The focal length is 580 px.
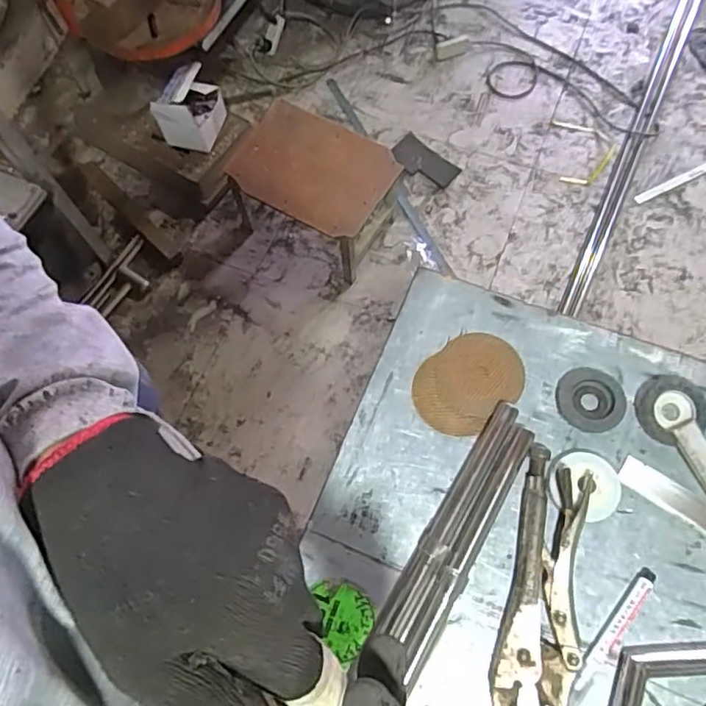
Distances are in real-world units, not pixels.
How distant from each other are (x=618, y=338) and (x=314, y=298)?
3.627 ft

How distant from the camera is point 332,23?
2.036 metres

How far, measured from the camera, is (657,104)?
1.805 metres

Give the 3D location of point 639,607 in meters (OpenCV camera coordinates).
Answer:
(0.234, 0.208, 0.474)

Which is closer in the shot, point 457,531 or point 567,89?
point 457,531

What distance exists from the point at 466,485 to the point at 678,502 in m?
0.186

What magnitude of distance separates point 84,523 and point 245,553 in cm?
6.7

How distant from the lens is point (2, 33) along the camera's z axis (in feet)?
6.303

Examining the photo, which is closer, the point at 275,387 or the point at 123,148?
the point at 275,387

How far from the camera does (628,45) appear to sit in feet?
6.265

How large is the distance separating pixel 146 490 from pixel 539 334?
1.408 feet

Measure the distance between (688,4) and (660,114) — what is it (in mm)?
496

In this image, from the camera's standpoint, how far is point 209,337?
1570 millimetres

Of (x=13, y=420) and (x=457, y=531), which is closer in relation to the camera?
(x=13, y=420)

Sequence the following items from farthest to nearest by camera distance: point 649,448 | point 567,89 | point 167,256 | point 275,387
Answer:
point 567,89 → point 167,256 → point 275,387 → point 649,448

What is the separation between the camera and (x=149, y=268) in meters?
1.656

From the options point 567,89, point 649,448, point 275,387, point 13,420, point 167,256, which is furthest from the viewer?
point 567,89

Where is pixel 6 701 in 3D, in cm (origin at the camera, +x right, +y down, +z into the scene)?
(-12.7, 12.8, 21.2)

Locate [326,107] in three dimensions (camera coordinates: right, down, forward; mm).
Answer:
(-84, -792, 1874)

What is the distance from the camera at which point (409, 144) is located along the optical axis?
69.39 inches

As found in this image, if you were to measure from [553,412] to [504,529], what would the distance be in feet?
0.394

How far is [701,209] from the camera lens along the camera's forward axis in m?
1.652

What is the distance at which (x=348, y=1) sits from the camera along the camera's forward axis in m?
2.018
